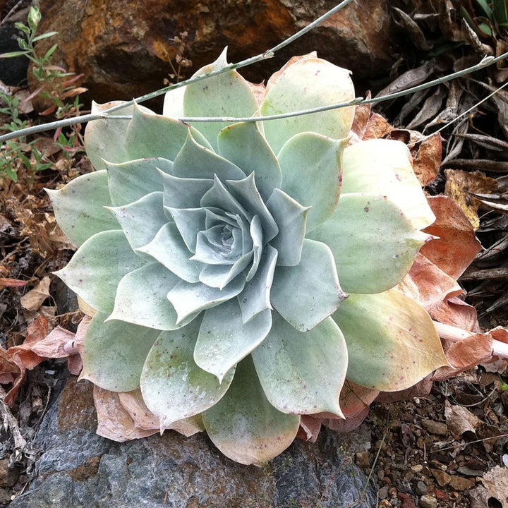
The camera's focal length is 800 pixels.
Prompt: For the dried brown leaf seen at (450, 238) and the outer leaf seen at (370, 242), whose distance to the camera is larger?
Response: It would be the dried brown leaf.

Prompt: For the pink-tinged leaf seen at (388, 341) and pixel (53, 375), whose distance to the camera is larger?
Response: It would be pixel (53, 375).

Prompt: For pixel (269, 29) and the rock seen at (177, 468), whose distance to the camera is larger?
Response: It would be pixel (269, 29).

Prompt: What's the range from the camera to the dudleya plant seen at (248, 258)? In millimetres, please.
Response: I'd say 622mm.

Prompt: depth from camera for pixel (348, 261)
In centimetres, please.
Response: Approximately 59.9cm.

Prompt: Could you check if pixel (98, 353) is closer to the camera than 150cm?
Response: Yep

